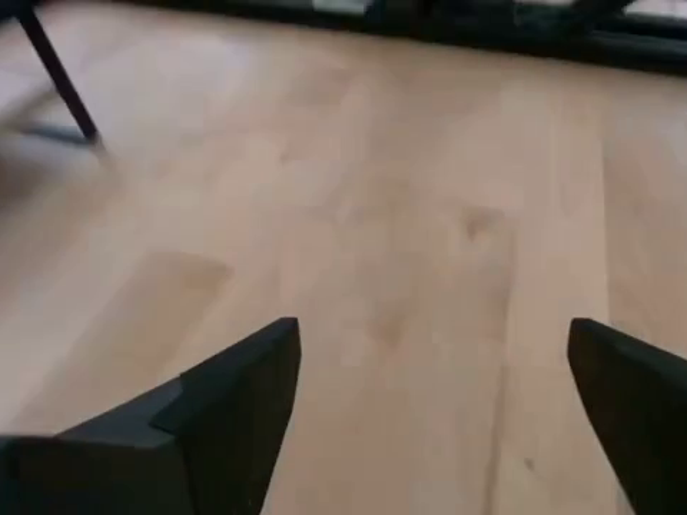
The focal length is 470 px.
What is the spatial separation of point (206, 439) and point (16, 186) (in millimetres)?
299

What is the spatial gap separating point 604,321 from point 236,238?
0.191 metres

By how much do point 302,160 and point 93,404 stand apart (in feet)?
0.577

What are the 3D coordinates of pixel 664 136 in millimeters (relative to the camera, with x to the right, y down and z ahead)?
(221, -84, 297)

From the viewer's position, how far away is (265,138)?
319 mm

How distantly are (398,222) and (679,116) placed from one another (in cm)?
23.4

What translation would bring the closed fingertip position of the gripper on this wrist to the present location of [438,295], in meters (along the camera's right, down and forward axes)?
(0.025, -0.002, 0.115)

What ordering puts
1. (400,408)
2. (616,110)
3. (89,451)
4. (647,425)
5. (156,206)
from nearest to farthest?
(89,451)
(647,425)
(400,408)
(156,206)
(616,110)

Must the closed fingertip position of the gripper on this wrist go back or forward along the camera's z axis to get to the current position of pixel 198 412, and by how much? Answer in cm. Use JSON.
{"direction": "back", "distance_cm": 4.3}

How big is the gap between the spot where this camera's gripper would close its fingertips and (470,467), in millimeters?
88

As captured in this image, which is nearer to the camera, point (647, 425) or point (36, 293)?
point (647, 425)

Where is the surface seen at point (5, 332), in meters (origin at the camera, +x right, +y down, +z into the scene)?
(-0.154, 0.034, 0.226)

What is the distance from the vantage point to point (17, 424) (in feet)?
0.640

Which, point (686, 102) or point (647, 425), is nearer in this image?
point (647, 425)

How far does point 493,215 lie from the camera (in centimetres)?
25.7

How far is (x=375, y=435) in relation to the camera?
17.9 cm

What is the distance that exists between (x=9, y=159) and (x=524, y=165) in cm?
33.0

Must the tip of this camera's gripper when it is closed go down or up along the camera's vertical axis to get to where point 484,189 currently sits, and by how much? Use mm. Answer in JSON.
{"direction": "up", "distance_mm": 61}

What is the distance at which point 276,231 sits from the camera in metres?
0.259

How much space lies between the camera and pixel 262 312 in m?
0.223

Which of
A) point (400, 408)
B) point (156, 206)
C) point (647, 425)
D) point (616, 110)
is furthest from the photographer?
point (616, 110)

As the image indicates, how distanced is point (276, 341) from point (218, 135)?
263 mm

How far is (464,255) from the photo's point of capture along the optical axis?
23.8 centimetres

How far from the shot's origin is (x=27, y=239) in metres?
0.267

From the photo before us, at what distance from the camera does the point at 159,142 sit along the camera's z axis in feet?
1.060

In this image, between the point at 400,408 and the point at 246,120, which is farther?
the point at 246,120

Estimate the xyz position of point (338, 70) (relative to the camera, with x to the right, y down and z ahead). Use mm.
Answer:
(-3, -151, 378)
